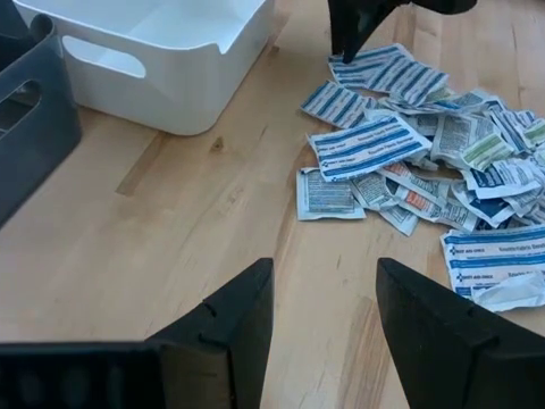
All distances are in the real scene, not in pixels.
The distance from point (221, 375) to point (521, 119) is 373 mm.
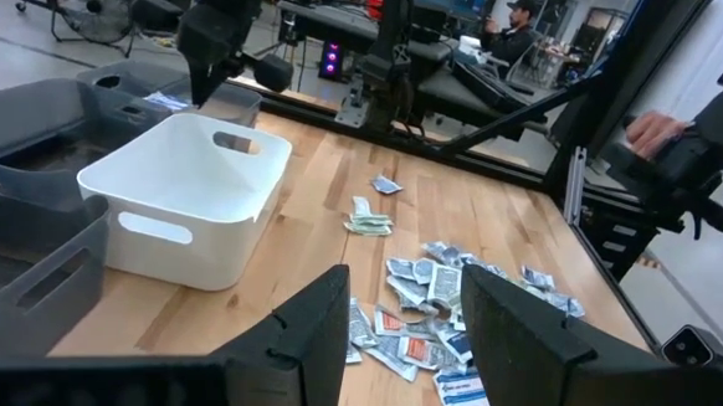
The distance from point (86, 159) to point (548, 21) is 3137 mm.
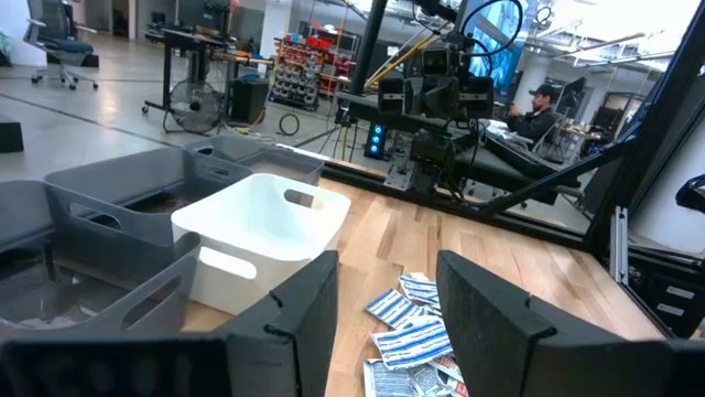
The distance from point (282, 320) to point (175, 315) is 244 mm.
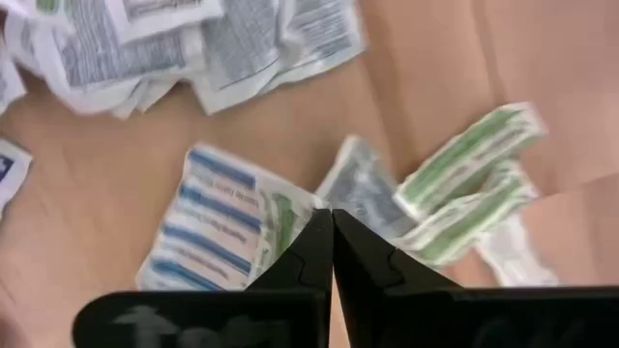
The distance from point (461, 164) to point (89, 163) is 146 mm.
